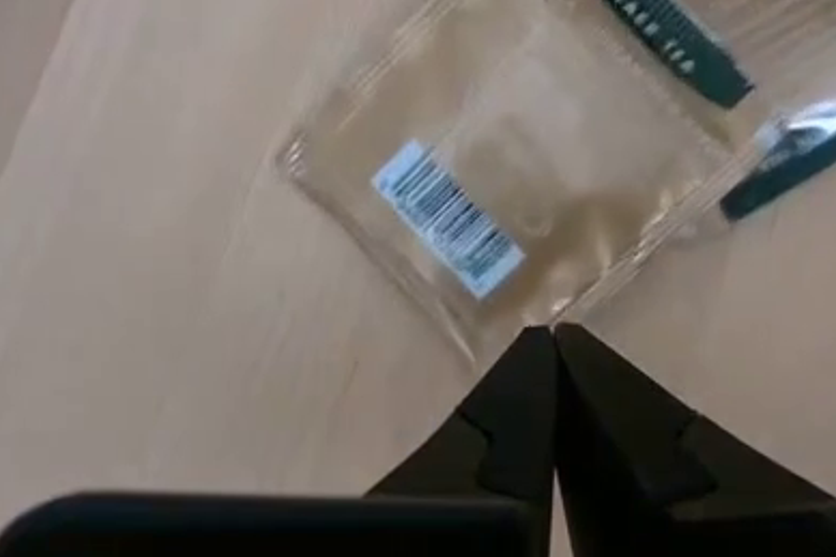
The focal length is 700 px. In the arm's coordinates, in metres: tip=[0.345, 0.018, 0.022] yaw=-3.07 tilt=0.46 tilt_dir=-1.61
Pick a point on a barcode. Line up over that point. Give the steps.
Barcode: pixel (454, 229)
Going straight down, the gripper lands at: (511, 351)
Error right in the image ≈ -0.011 m
Error up in the image ≈ 0.025 m
Image right, in the arm's axes = (cos(yaw), sin(yaw)) = (cos(-3.07), sin(-3.07)) = (-0.997, -0.072)
Image up, in the arm's axes = (-sin(yaw), cos(yaw)) = (0.072, -0.997)
Move = error right × image right + error up × image up = -0.011 × (-0.997, -0.072) + 0.025 × (0.072, -0.997) = (0.013, -0.024) m
Goal = tip + move = (0.345, 0.018) + (0.013, -0.024) = (0.358, -0.006) m
Distance to move = √(0.013² + (-0.024)²) = 0.027 m
Already lined up (within 0.02 m)? 0.027 ≥ 0.02, so no
